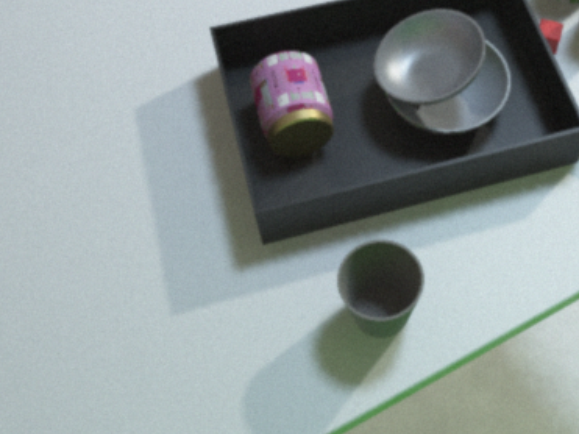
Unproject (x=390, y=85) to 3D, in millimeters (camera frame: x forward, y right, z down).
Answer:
(1059, 118, -154)

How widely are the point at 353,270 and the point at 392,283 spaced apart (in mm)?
59

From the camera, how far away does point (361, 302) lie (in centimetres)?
98.9

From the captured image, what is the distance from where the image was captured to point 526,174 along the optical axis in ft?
3.409

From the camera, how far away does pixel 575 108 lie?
0.995 metres

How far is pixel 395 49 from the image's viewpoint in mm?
1081

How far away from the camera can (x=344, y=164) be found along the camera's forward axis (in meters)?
1.071

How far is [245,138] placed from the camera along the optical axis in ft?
3.613

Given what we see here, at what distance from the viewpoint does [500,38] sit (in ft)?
3.730

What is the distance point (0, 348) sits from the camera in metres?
1.012

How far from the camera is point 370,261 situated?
37.68 inches

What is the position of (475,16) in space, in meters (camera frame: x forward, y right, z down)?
(1.157, 0.240, -0.261)

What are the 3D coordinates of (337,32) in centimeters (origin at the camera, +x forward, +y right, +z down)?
(114.3, 6.0, -23.3)

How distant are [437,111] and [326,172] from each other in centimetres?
15.6
